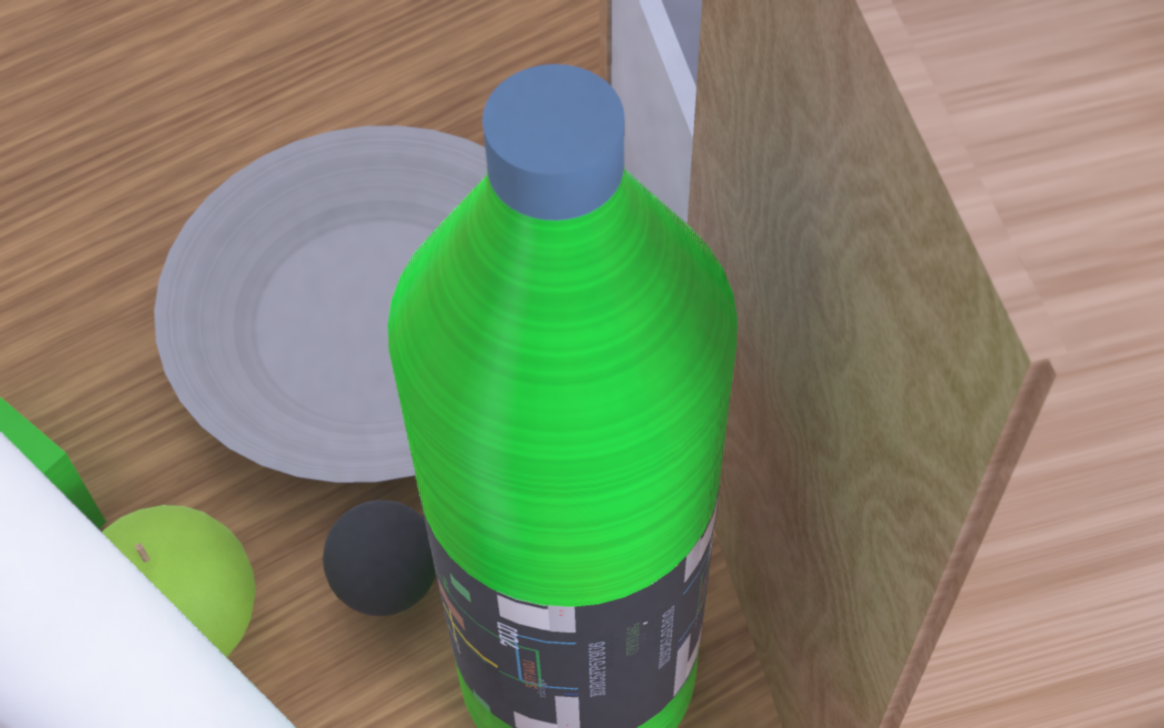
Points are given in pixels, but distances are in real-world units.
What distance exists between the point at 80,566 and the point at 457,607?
0.204m

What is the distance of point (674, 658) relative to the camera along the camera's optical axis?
52.9cm

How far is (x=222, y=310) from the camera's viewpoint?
68.5 centimetres

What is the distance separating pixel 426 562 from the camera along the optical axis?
0.602 m

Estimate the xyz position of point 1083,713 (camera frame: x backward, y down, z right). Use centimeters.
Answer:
(-49.5, 10.5, 15.0)

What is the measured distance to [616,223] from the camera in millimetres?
365

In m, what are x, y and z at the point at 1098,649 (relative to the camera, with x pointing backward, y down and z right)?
(-0.444, 0.076, 0.139)

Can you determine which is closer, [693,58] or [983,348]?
[983,348]

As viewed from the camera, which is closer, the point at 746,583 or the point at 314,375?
the point at 746,583

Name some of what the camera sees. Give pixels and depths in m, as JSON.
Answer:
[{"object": "bottle", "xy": [566, 418], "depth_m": 0.384}, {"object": "plate", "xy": [307, 297], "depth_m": 0.696}]

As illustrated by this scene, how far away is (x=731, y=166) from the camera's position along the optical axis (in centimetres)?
48.0

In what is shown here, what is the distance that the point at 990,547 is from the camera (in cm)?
35.9

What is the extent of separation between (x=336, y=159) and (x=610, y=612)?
1.042 ft

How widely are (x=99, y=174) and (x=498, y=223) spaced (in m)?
0.425

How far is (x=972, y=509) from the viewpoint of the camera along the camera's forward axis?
34.7 centimetres

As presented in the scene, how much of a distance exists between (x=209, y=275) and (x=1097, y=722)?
0.391m

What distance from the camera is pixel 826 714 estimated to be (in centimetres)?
52.5

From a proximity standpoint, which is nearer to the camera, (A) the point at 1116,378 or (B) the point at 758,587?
(A) the point at 1116,378
